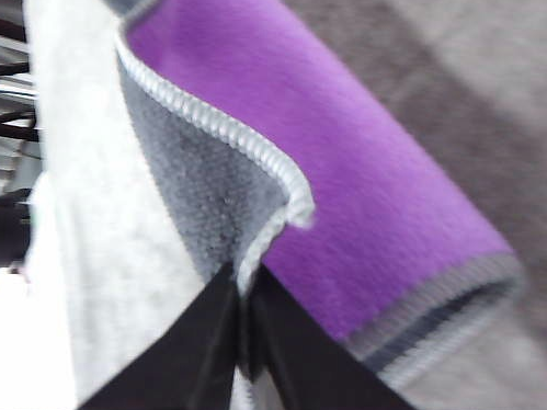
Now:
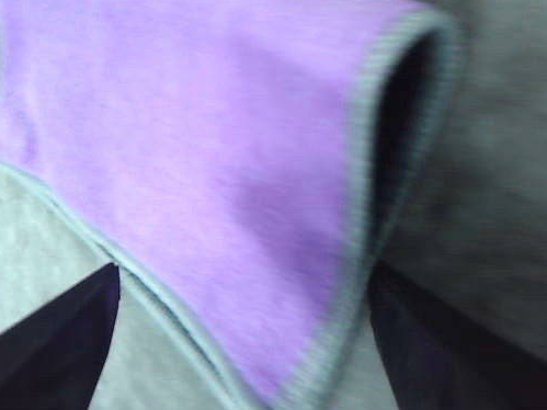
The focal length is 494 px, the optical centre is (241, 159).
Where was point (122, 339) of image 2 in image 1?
[184, 300]
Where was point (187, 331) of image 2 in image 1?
hidden
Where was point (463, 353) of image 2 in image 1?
on the gripper
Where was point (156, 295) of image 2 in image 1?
hidden
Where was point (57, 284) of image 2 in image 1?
[149, 227]
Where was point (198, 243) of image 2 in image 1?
hidden
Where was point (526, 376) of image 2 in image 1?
on the gripper
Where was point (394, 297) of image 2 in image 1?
on the gripper
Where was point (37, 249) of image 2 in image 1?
[143, 190]
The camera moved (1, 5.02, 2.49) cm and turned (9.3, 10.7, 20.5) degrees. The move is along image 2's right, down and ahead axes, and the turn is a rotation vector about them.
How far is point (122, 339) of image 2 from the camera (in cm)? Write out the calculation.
Match in image 1: (184, 300)
Lens distortion: small
With the camera's turn undone = (184, 300) rotated by (-9.3, -10.7, -20.5) degrees = (157, 426)
Parallax in y = 426 - 339 = 87 px
Pixels from centre = 426 - 159 = 267 px
Depth = (focal length × move down - pixels from centre × move ahead) / parallax = (494 × 5.02 - 267 × 2.49) / 87 = (2479.88 - 664.83) / 87 = 1815.05 / 87 = 20.9 cm
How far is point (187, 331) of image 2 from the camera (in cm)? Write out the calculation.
Match in image 1: hidden, so can't triangulate
Depth by eye ≈ 16.5 cm
